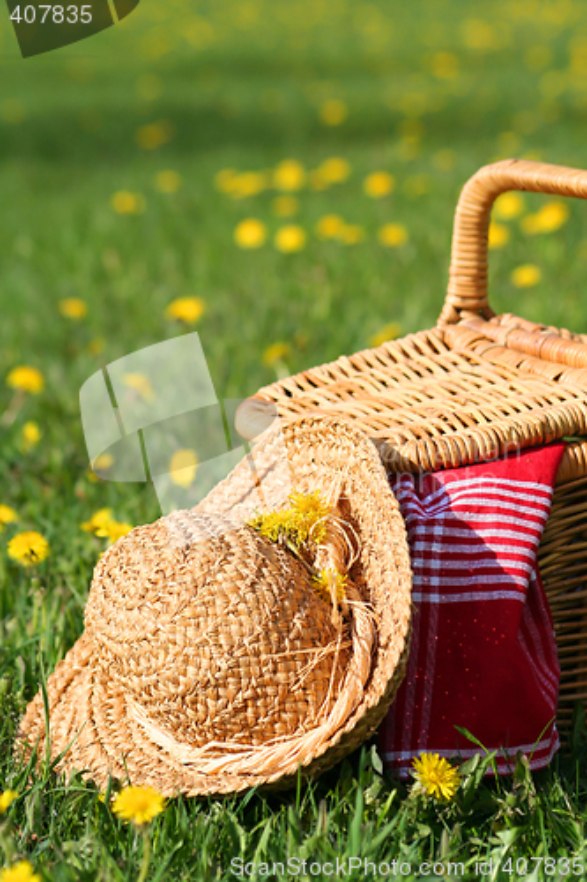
Prompt: Would you say the hat brim lies more than 70 cm from where the camera is?
Response: Yes.

Prompt: How far into the scene is the hat crown, counting from the camera?
Response: Approx. 109.2 cm.

Prompt: How far back from the lens is the red and white striped cloth?
Response: Approx. 114.1 cm.

Prompt: What distance is the straw hat from the camera at?
Response: Approx. 109.2 cm.

